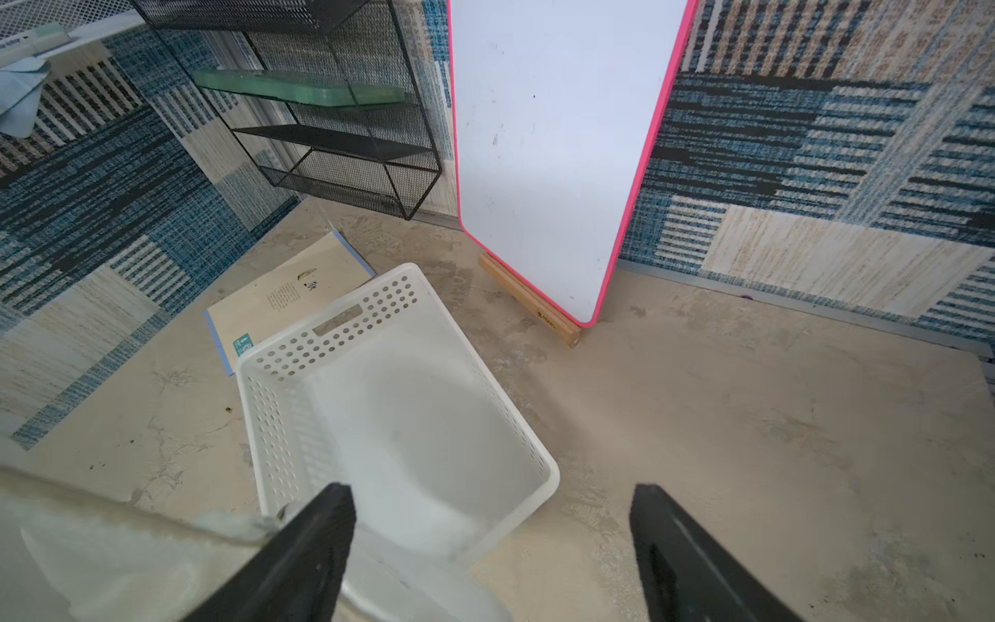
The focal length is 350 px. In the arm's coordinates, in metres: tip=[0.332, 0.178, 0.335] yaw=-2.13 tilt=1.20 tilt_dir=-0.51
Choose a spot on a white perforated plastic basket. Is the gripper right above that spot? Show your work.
White perforated plastic basket: pixel (378, 407)
Going straight down, the gripper lands at: (529, 605)
Error right in the picture ≈ -0.191 m
Error up in the picture ≈ 0.193 m
Picture right, in the arm's axes = (cos(yaw), sin(yaw)) = (cos(-2.13), sin(-2.13)) = (-0.531, -0.848)
Picture up, in the arm's axes = (-sin(yaw), cos(yaw)) = (0.848, -0.531)
Move = error right × picture right + error up × picture up = -0.191 × (-0.531, -0.848) + 0.193 × (0.848, -0.531) = (0.265, 0.059) m
New position = tip + move = (0.332, 0.178) + (0.265, 0.059) = (0.597, 0.237) m
Length of the move = √(0.265² + 0.059²) = 0.271 m
Lined up (within 0.02 m)? 0.271 ≥ 0.02, so no
